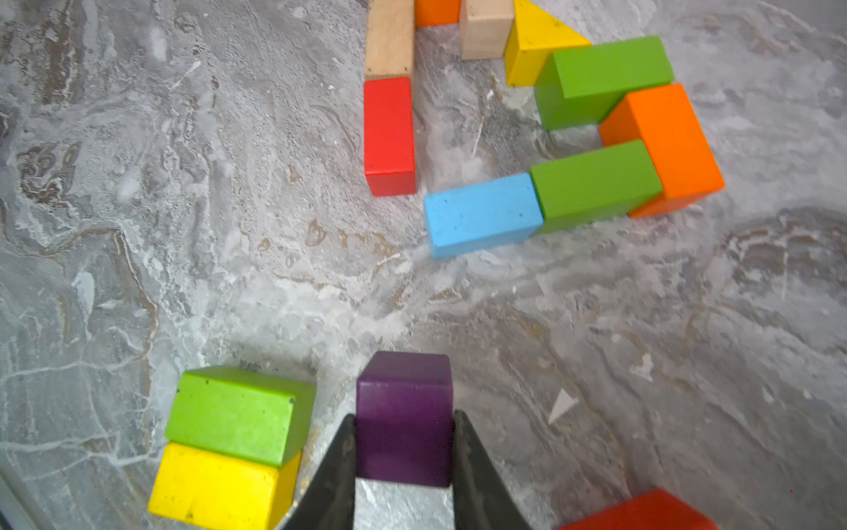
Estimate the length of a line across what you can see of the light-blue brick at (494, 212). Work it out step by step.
Physical span ≈ 5.9 cm
Endpoints: (427, 228), (538, 203)
Span in pixels = sqrt((538 - 427)^2 + (228 - 203)^2) = 114 px
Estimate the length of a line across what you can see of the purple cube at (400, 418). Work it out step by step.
Physical span ≈ 2.9 cm
Endpoints: (356, 417), (452, 420)
Span in pixels = sqrt((452 - 356)^2 + (420 - 417)^2) = 96 px
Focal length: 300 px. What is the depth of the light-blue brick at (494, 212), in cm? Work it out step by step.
Depth = focal length * physical span / span in pixels = 300 * 5.9 / 114 = 15.5 cm
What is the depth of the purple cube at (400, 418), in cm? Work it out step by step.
Depth = focal length * physical span / span in pixels = 300 * 2.9 / 96 = 9.1 cm
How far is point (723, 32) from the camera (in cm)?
19.9
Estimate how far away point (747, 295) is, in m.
0.163
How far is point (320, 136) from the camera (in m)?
0.202
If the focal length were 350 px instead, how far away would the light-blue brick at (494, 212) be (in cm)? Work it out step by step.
Depth = focal length * physical span / span in pixels = 350 * 5.9 / 114 = 18.1 cm
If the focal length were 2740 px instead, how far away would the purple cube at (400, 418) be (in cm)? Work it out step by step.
Depth = focal length * physical span / span in pixels = 2740 * 2.9 / 96 = 82.8 cm
